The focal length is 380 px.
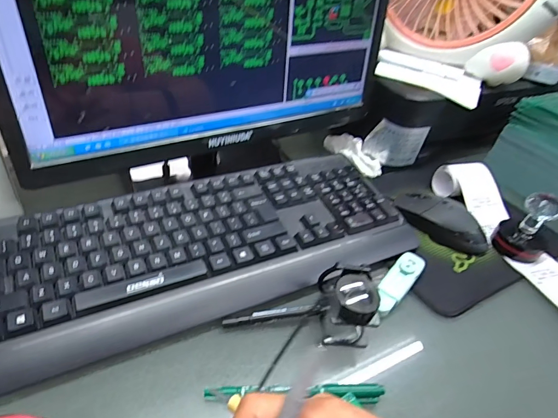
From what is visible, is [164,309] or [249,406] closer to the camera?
[249,406]

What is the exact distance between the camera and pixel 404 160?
551mm

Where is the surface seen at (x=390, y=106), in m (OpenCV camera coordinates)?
(0.147, -0.136, 0.518)

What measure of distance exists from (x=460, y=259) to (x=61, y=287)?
41.0cm

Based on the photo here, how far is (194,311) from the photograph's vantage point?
326 mm

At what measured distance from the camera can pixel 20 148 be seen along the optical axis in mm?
321

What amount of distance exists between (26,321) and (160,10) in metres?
0.286

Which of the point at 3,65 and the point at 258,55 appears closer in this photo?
the point at 3,65

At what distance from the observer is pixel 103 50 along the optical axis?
323 mm

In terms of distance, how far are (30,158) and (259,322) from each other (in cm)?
25.8

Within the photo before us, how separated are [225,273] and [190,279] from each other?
32mm

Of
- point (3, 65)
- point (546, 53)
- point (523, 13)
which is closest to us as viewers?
point (3, 65)

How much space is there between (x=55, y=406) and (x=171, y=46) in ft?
1.036

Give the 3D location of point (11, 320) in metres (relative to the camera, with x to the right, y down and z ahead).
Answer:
(-0.204, 0.085, 0.270)

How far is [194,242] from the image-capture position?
14.12 inches

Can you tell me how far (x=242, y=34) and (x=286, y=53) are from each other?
0.202ft

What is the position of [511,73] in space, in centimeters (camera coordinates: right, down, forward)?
(30.1, -17.8, 52.4)

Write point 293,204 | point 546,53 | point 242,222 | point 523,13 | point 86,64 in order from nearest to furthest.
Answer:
point 86,64, point 242,222, point 293,204, point 523,13, point 546,53

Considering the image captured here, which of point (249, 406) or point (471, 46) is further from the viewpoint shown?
point (471, 46)

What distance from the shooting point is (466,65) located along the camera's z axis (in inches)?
21.33

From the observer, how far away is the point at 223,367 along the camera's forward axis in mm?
306

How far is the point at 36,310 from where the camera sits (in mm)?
280

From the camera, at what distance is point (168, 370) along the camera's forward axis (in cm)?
29.5
